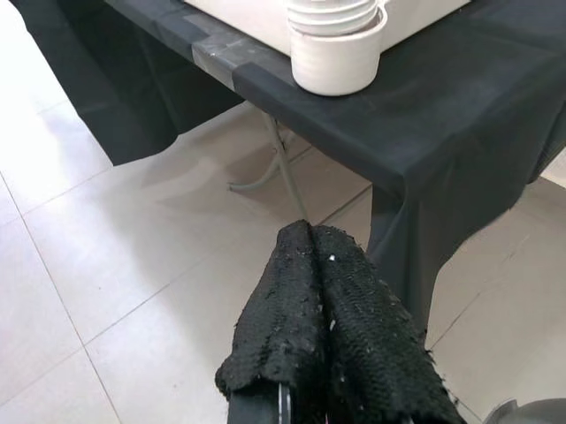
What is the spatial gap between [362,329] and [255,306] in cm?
2.0

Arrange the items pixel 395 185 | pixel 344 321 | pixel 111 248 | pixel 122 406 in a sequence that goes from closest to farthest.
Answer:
pixel 344 321 < pixel 395 185 < pixel 122 406 < pixel 111 248

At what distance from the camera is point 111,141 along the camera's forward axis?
3.450 feet

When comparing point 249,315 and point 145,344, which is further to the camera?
point 145,344

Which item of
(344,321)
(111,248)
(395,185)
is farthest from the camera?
(111,248)

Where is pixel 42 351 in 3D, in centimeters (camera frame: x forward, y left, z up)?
(90.7, 61.8, -34.1)

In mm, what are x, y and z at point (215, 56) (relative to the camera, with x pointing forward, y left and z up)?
(366, 73, 164)

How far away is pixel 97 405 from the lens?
2.701ft

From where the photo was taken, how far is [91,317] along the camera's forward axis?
955 mm

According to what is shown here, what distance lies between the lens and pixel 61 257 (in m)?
1.075

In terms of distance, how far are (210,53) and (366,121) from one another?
7.52 inches

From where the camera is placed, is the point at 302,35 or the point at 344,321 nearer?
the point at 344,321

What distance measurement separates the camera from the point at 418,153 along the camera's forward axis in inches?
10.34

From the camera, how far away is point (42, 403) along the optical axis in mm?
834

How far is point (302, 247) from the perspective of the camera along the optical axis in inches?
3.11

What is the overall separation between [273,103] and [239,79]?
54mm

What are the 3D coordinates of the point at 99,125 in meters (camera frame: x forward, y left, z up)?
(0.997, 0.523, 0.254)

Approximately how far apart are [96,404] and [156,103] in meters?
0.786

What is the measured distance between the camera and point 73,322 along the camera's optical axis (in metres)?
0.948

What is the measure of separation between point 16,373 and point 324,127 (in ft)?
3.337

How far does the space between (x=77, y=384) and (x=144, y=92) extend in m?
0.761

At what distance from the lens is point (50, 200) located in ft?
3.988

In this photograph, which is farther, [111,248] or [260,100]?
[111,248]
